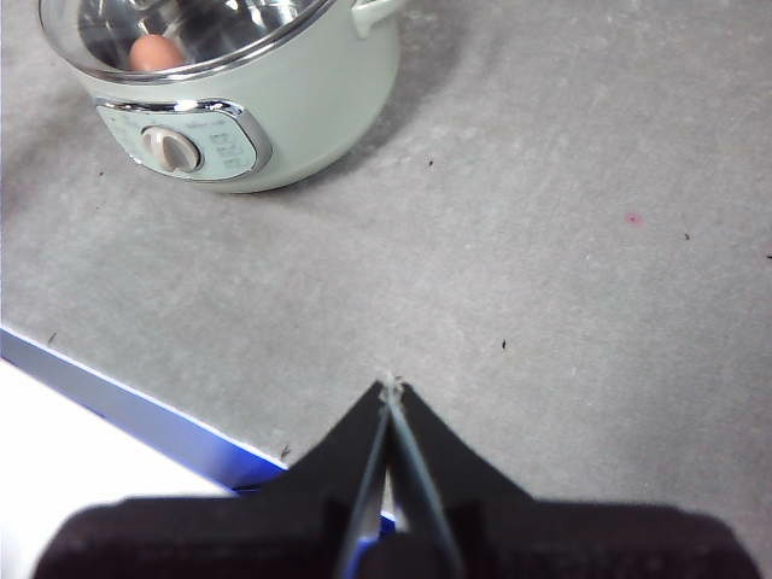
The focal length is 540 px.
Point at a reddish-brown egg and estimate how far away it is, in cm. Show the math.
Location: (155, 51)
Edge pixels: (130, 53), (181, 53)
Size in pixels = 181 - 130 = 51 px
True size ~ 3.8 cm
Depth = focal length * true size / size in pixels = 540 * 3.8 / 51 = 40.2 cm
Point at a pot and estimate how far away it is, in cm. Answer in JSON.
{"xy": [230, 98], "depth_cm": 34.2}
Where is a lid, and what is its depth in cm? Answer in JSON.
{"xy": [182, 36], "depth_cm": 44.6}
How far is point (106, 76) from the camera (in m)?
0.34
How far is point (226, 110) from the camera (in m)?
0.34
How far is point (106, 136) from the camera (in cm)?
50.3
